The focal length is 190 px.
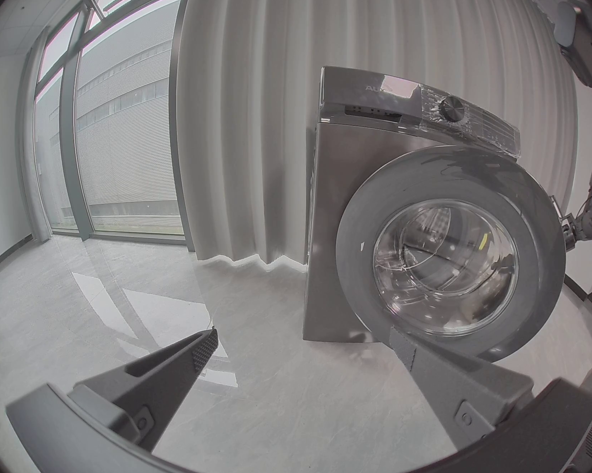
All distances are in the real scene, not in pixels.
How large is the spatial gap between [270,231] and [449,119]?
0.897 m

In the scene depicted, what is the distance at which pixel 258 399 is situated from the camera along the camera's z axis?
17.75 inches

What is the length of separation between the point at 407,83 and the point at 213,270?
1170 millimetres

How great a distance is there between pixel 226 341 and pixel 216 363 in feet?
0.314

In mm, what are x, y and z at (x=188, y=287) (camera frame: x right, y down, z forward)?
(-576, 271, 900)

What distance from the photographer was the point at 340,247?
16.59 inches

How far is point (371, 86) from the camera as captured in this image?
29.0cm

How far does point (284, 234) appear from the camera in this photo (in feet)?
3.482

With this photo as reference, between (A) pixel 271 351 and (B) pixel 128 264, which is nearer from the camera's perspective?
(A) pixel 271 351

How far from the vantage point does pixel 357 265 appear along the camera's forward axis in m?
0.434

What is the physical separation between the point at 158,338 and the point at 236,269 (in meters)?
0.568

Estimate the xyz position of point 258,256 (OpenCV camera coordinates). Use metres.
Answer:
(-0.246, 0.133, 1.198)

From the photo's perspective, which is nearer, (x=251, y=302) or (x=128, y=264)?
(x=251, y=302)

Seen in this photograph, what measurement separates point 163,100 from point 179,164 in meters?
0.501

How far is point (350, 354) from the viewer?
0.605m

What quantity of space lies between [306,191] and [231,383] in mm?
842

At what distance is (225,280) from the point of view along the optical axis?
3.179 feet

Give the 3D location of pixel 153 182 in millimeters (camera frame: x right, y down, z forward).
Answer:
(-1013, -387, 1103)

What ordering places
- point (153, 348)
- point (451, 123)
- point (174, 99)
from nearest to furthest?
1. point (451, 123)
2. point (153, 348)
3. point (174, 99)

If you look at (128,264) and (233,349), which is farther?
(128,264)

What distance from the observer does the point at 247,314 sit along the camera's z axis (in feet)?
2.528

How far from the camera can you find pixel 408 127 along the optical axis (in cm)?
31.6

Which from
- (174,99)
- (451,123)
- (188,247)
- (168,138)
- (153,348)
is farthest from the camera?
(188,247)
